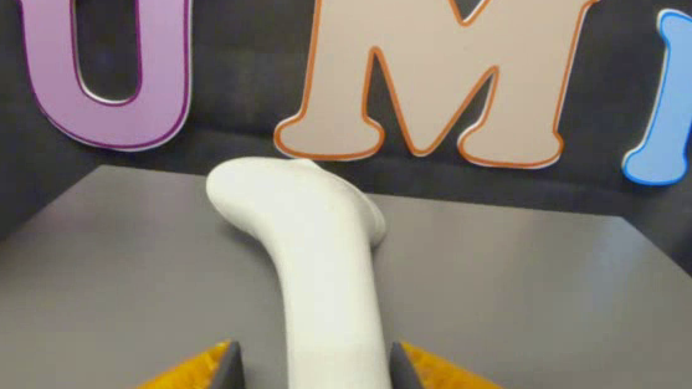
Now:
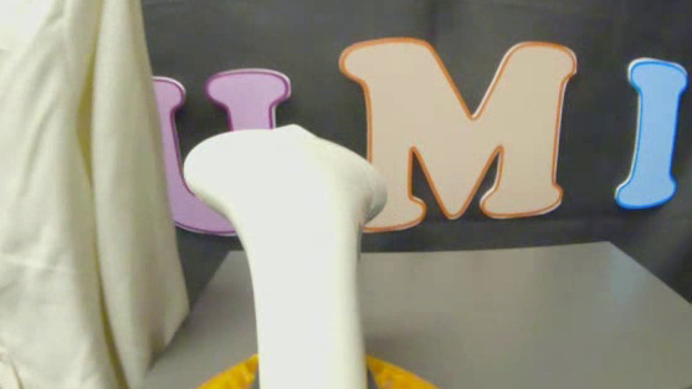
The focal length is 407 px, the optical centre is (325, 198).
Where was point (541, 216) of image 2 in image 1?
[531, 172]
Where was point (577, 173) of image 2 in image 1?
[582, 126]
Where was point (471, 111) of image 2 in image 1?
[462, 14]
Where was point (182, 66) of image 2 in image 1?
out of view
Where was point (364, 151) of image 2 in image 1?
[305, 53]
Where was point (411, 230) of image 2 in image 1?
[361, 163]
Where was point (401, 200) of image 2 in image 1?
[351, 120]
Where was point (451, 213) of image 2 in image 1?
[418, 147]
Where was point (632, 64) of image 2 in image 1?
[663, 12]
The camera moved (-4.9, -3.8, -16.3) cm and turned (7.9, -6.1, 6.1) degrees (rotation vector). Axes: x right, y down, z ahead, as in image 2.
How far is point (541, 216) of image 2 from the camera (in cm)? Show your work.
Same point in image 1: (531, 172)
Lens distortion: too large to triangulate
Estimated depth ≈ 60.7 cm
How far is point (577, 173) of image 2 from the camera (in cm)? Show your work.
Same point in image 1: (582, 126)
Lens distortion: too large to triangulate
Estimated depth ≈ 57.4 cm
